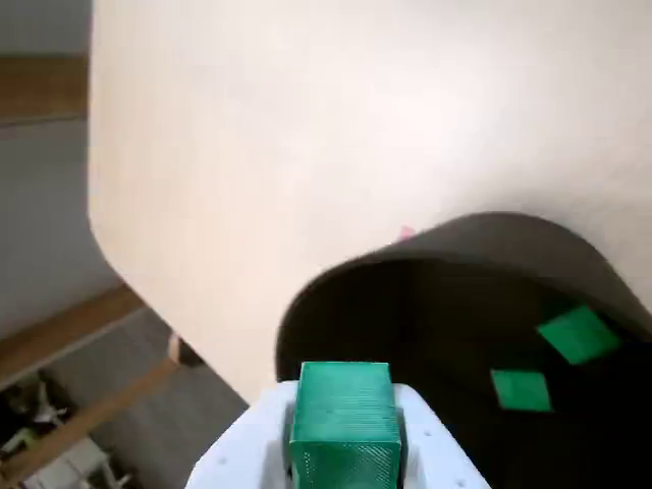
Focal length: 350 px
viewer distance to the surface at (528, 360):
17cm
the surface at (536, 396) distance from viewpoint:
17cm
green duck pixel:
no green duck in this image
